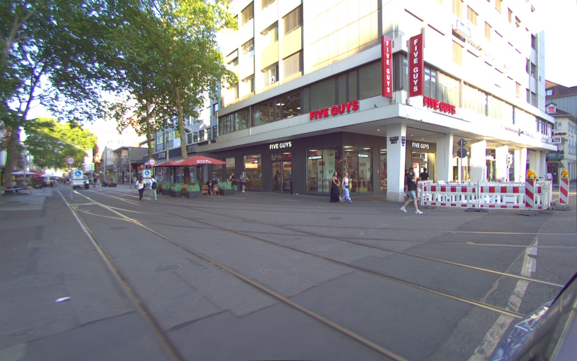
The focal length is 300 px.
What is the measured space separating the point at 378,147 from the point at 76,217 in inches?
684

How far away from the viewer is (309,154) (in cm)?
2602

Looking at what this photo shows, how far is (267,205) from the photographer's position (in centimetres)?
1509

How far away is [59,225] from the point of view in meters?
9.70

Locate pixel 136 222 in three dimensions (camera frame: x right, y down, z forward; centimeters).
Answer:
(-506, 150, 1018)

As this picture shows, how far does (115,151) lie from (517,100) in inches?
3332

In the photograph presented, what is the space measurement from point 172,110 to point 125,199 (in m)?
9.46

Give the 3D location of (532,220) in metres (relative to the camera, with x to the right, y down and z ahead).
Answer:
(7.50, 1.25, 9.02)

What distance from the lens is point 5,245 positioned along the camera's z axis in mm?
6940

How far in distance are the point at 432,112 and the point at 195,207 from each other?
13.0 m

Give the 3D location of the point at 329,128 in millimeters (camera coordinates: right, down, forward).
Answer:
(2705, -2820, 17820)

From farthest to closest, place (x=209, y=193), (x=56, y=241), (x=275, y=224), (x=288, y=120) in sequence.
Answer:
(x=209, y=193)
(x=288, y=120)
(x=275, y=224)
(x=56, y=241)

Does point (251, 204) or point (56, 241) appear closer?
point (56, 241)

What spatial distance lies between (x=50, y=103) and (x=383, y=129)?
3314 centimetres

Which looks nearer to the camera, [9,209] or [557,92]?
[9,209]

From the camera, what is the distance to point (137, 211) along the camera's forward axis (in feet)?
43.5

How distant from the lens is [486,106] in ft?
71.6

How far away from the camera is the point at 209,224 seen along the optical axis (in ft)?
30.3

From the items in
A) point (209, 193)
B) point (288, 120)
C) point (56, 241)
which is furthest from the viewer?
point (209, 193)

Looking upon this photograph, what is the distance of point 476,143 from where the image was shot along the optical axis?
23.6 meters

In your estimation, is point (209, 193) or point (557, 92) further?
point (557, 92)

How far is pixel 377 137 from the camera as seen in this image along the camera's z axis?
67.4ft

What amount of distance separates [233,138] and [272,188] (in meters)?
5.51
